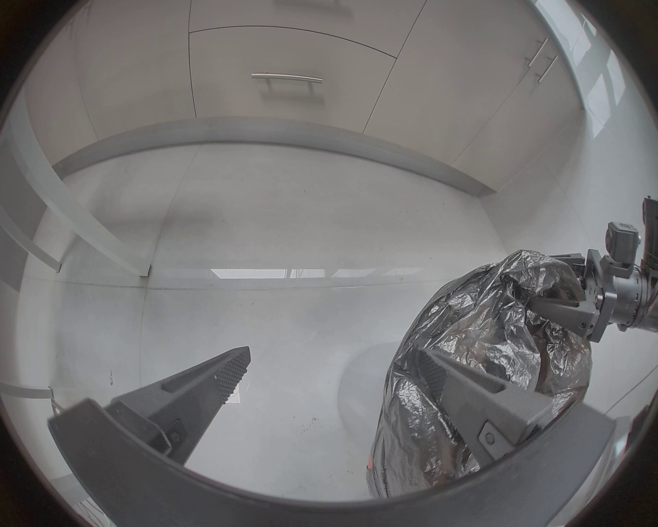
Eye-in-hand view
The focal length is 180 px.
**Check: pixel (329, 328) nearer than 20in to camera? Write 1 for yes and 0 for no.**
1

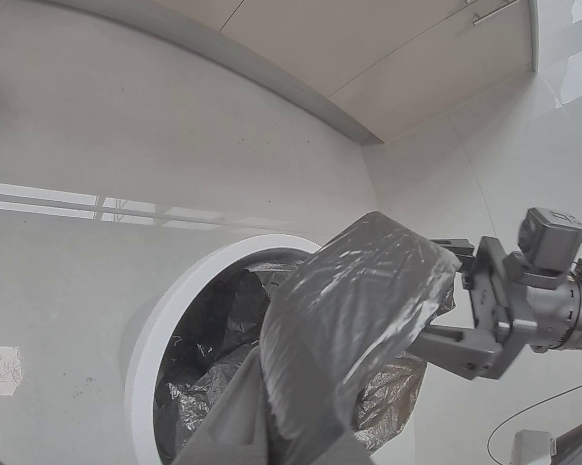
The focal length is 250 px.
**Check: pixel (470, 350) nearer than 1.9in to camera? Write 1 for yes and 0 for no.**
0

